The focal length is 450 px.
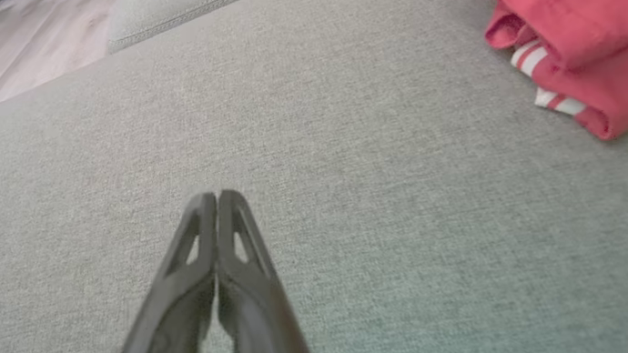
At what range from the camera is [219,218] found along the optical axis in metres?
0.090

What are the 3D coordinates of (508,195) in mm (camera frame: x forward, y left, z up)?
(180, -68, -7)

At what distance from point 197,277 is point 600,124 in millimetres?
167

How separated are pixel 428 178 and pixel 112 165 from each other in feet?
0.561

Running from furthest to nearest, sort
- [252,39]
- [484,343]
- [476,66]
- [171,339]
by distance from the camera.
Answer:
[252,39], [476,66], [484,343], [171,339]

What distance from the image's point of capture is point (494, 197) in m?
0.180

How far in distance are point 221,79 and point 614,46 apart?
193mm

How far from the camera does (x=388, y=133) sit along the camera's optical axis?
0.213 metres

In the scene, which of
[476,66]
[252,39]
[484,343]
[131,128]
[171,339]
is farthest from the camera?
[252,39]

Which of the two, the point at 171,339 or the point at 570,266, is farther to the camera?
the point at 570,266

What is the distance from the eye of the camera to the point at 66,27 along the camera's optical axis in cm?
194.4

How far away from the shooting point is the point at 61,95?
35.6 centimetres

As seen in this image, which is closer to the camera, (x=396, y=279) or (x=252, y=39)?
(x=396, y=279)

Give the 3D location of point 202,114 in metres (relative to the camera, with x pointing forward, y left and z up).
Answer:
(0.259, 0.066, 0.037)

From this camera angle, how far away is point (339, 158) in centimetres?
20.8

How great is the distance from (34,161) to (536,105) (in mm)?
290

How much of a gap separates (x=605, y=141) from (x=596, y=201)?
1.12 inches

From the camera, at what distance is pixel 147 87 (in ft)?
1.004

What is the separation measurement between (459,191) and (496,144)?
0.028 m

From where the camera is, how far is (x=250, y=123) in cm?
24.1

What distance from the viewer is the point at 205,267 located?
77 mm

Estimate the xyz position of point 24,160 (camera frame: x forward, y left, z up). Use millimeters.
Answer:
(281, 203, 11)

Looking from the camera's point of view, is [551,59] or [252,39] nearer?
[551,59]
